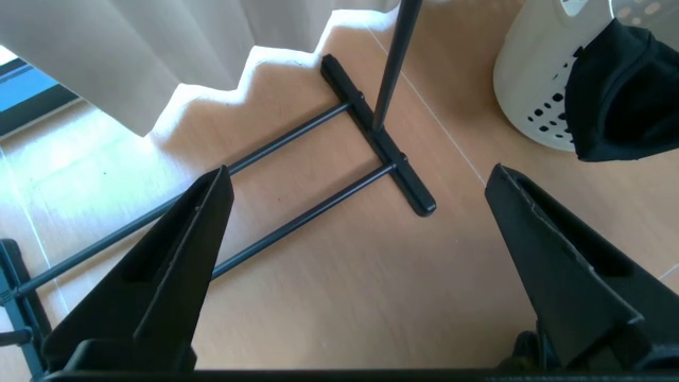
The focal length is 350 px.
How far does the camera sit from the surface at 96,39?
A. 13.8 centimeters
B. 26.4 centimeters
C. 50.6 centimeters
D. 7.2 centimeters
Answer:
C
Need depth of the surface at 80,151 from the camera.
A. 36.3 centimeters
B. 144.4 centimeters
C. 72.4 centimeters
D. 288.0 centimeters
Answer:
C
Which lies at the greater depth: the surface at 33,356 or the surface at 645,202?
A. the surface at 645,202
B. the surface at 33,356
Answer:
A
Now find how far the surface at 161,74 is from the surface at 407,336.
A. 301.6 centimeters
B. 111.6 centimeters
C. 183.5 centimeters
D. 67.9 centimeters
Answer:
D
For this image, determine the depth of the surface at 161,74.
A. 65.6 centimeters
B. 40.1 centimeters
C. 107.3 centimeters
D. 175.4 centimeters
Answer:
A
